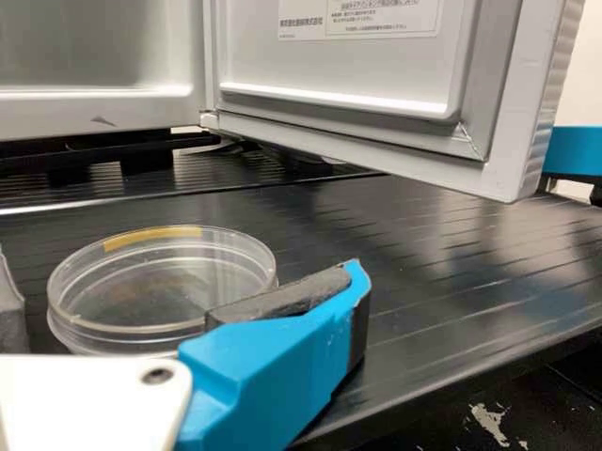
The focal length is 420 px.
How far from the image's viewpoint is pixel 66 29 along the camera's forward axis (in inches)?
23.05

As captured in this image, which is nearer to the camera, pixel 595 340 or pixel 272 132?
pixel 595 340

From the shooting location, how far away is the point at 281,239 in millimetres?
277

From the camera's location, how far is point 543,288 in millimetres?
220

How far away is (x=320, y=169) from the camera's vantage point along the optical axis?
18.37 inches

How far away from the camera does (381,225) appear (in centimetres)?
30.7

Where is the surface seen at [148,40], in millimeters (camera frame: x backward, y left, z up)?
(-496, 175, 212)

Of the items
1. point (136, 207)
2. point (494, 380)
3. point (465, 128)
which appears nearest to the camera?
point (494, 380)

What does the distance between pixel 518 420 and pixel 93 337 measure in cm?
31.3

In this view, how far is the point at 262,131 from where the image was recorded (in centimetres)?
41.4

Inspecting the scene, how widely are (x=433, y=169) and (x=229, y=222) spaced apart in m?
0.144

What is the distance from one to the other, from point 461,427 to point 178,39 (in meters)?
0.452

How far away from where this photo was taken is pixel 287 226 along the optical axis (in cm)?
29.9

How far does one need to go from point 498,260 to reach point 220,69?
0.334 meters

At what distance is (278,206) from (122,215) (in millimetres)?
118

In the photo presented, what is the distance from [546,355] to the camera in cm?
17.7

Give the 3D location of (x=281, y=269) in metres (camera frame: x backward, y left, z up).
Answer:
(-0.234, 0.009, -0.026)

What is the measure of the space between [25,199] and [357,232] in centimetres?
26.5

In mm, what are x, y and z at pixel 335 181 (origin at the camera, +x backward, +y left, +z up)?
(-425, -37, 41)

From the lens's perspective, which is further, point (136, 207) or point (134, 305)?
point (136, 207)

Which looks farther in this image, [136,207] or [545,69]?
[136,207]

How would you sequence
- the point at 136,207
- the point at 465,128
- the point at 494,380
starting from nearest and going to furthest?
the point at 494,380
the point at 465,128
the point at 136,207

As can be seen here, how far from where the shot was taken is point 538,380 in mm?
361
